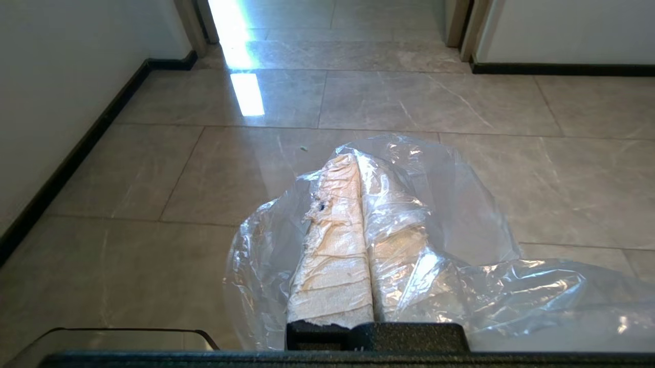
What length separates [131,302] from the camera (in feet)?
2.560

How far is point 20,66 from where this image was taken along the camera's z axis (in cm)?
89.6

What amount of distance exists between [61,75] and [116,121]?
23.5 centimetres

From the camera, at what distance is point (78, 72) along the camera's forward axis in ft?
3.527

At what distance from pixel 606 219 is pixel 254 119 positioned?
1111 mm

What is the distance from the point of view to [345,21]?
1664 mm

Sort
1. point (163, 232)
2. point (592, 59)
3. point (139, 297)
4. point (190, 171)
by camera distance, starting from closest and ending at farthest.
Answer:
point (139, 297), point (163, 232), point (190, 171), point (592, 59)

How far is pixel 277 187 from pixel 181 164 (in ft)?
1.116

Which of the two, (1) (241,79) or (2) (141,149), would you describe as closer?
(2) (141,149)

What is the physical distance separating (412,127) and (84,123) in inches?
43.72

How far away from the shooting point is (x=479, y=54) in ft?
4.183

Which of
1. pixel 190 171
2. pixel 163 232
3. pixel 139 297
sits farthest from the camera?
pixel 190 171

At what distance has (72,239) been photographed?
35.50 inches

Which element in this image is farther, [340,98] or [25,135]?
[340,98]

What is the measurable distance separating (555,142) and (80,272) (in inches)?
56.40

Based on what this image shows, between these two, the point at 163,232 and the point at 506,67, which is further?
the point at 506,67

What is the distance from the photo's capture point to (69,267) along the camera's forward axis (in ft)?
2.779

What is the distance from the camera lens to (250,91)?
51.28 inches

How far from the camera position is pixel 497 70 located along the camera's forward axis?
1301 mm

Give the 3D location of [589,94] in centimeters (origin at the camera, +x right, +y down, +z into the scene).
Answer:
(97.3, -33.9, 120.9)

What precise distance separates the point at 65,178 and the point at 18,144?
0.548 ft

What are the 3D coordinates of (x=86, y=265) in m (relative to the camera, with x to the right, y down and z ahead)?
(-0.622, 0.206, 0.849)

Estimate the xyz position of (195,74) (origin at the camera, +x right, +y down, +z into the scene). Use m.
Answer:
(-0.561, -0.471, 1.403)
